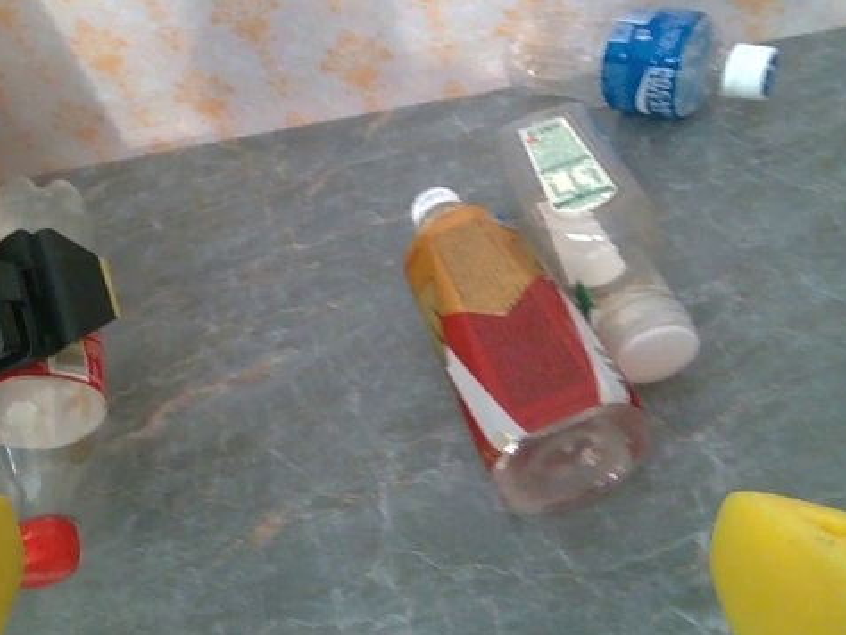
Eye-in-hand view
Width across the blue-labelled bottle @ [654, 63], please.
63 mm
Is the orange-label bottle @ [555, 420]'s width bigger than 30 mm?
yes
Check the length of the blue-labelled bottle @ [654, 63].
169 mm
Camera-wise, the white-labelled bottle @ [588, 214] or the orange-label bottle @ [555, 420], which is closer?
the orange-label bottle
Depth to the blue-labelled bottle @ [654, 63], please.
407 mm
